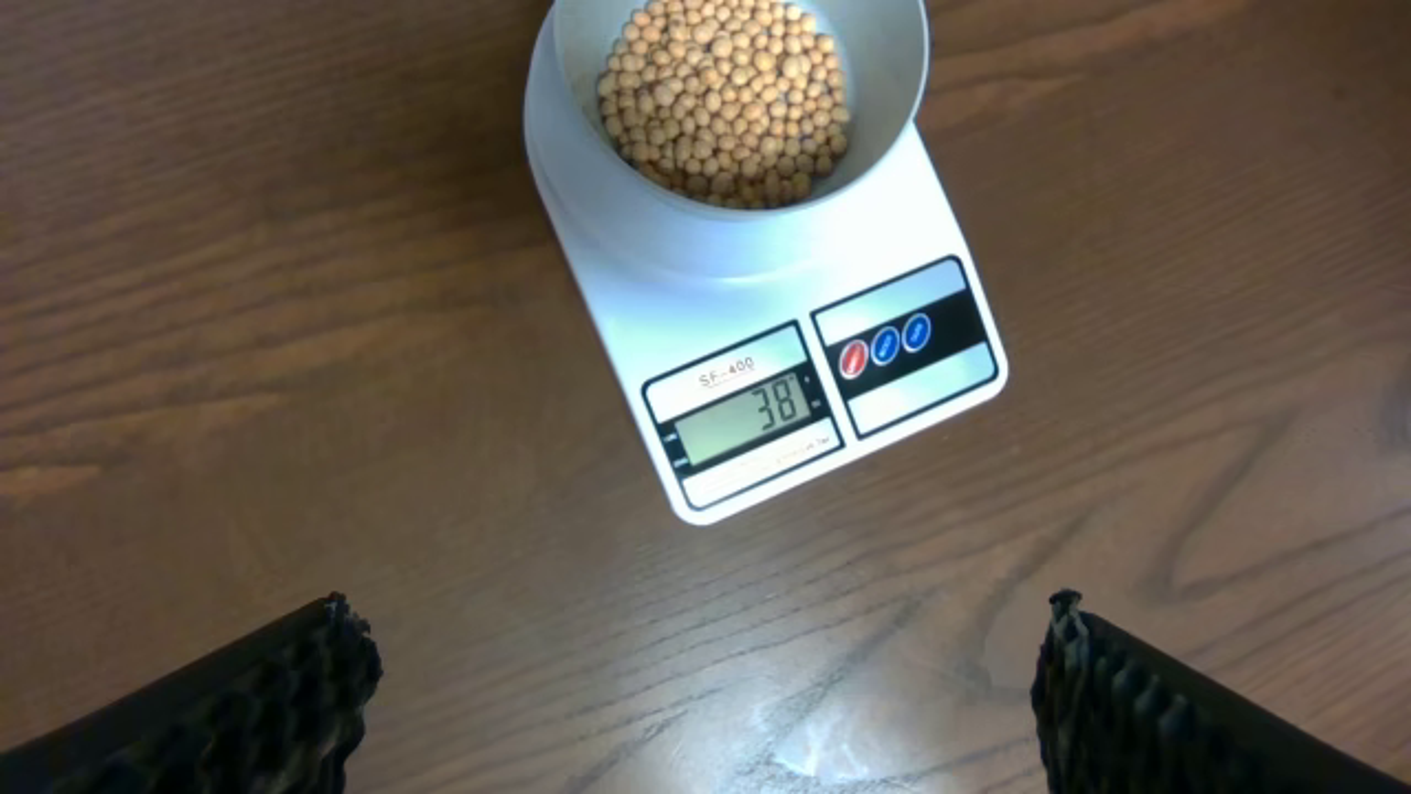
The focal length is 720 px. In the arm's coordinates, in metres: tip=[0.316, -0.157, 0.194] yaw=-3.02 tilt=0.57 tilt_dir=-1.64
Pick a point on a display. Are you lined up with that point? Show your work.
Display: pixel (766, 406)
Spot straight below the gripper: (651, 528)
Offset right in the image ≈ 0.043 m
Offset up in the image ≈ 0.049 m
Image right, in the arm's axes = (cos(yaw), sin(yaw)) = (cos(-3.02), sin(-3.02)) = (-0.993, -0.121)
Image up, in the arm's axes = (-sin(yaw), cos(yaw)) = (0.121, -0.993)
Move = offset right × image right + offset up × image up = 0.043 × (-0.993, -0.121) + 0.049 × (0.121, -0.993) = (-0.037, -0.054) m
Goal = tip + move = (0.316, -0.157) + (-0.037, -0.054) = (0.279, -0.211) m
Distance to move = √((-0.037)² + (-0.054)²) = 0.065 m
Lined up (within 0.02 m)? 0.065 ≥ 0.02, so no
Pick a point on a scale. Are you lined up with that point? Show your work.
Scale: pixel (796, 323)
Spot straight below the gripper: (651, 528)
Offset right in the image ≈ 0.055 m
Offset up in the image ≈ 0.082 m
Image right, in the arm's axes = (cos(yaw), sin(yaw)) = (cos(-3.02), sin(-3.02)) = (-0.993, -0.121)
Image up, in the arm's axes = (-sin(yaw), cos(yaw)) = (0.121, -0.993)
Move = offset right × image right + offset up × image up = 0.055 × (-0.993, -0.121) + 0.082 × (0.121, -0.993) = (-0.045, -0.088) m
Goal = tip + move = (0.316, -0.157) + (-0.045, -0.088) = (0.271, -0.245) m
Distance to move = √((-0.045)² + (-0.088)²) = 0.099 m
Lined up (within 0.02 m)? 0.099 ≥ 0.02, so no
